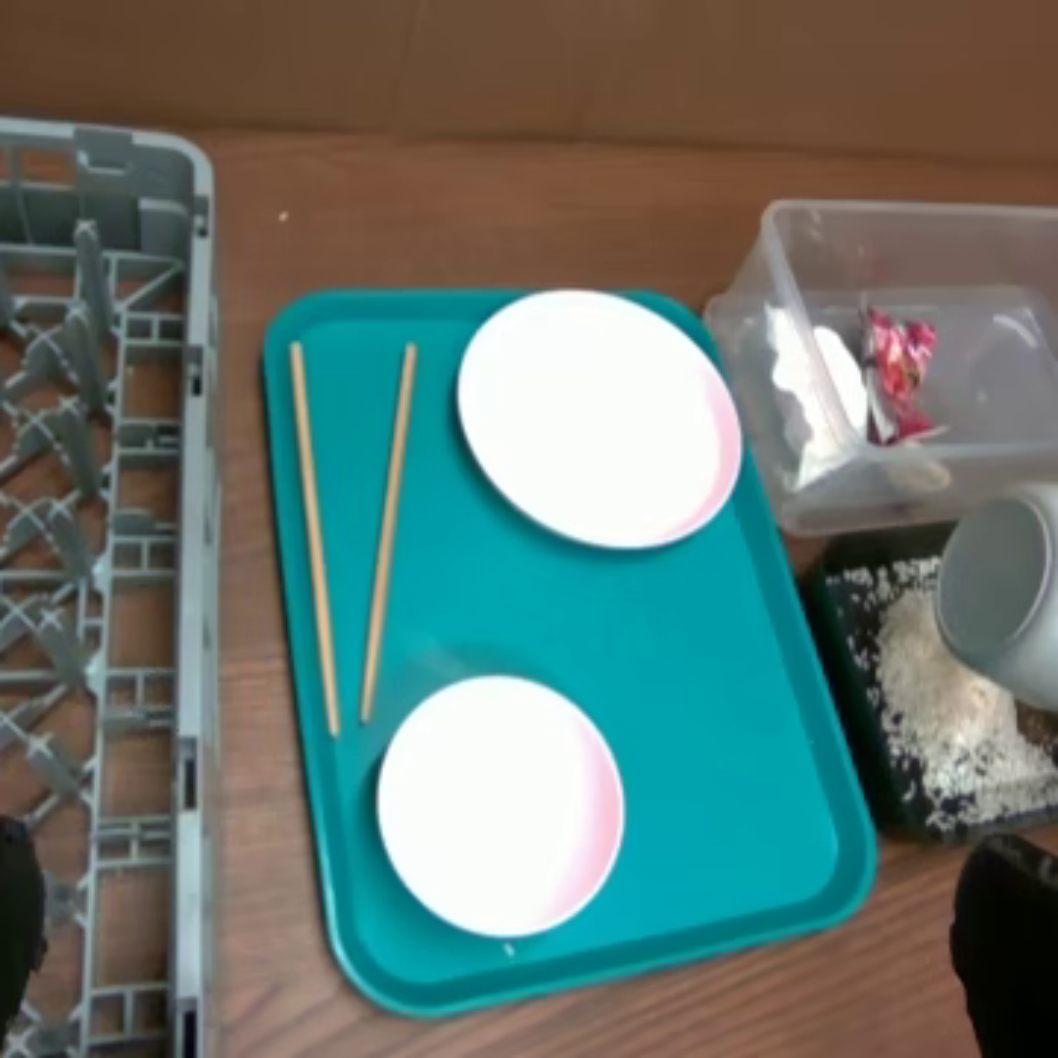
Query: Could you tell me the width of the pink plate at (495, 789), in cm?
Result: 12 cm
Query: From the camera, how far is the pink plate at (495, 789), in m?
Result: 0.48 m
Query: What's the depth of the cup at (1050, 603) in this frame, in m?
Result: 0.43 m
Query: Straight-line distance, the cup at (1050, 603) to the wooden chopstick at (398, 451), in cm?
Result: 35 cm
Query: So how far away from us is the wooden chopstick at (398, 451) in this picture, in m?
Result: 0.57 m
